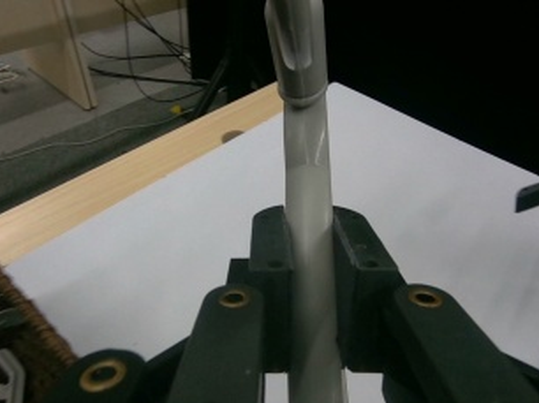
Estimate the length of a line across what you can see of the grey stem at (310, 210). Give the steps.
Actual size ≈ 1.3 cm
Opposite edges: (285, 212), (331, 209)
Size in the image = √((331 − 285)² + (212 − 209)²) = 46 px
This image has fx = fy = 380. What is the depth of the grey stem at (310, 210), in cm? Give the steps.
Depth = focal length × actual size ÷ size in the image = 380 × 1.3 ÷ 46 = 10.7 cm
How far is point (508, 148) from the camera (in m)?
1.00
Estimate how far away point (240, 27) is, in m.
1.42
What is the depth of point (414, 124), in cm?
64.0
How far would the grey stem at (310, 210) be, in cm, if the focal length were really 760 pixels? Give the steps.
Depth = focal length × actual size ÷ size in the image = 760 × 1.3 ÷ 46 = 21.5 cm
